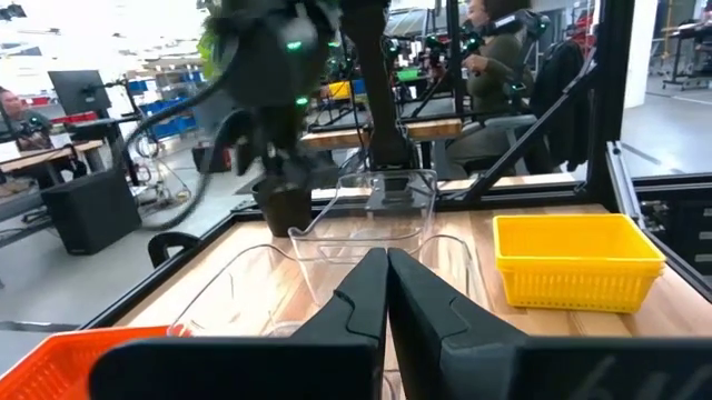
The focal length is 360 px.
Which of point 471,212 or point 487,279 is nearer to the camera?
point 487,279

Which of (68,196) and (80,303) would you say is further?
(68,196)

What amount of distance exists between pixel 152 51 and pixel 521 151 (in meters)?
5.417

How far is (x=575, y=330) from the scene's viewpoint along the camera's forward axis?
383 millimetres

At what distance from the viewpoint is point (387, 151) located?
26.66 inches

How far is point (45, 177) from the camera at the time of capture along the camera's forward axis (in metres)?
3.544

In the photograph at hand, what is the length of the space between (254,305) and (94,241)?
3580 millimetres

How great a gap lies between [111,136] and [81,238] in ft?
4.787

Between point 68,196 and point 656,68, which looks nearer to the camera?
point 68,196

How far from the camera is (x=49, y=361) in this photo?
0.379 metres

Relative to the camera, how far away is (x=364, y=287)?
7.7 centimetres

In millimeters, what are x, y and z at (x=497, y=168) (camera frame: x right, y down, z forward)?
(269, -68, 696)

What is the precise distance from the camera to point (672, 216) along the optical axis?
26.06 inches

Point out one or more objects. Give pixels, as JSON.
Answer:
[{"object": "seated person", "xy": [501, 67]}]

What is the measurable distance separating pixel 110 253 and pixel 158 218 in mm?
741

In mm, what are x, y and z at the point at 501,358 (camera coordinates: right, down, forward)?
(16, 18, 41)

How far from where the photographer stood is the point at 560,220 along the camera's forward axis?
478mm

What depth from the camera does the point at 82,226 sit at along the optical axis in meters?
3.192
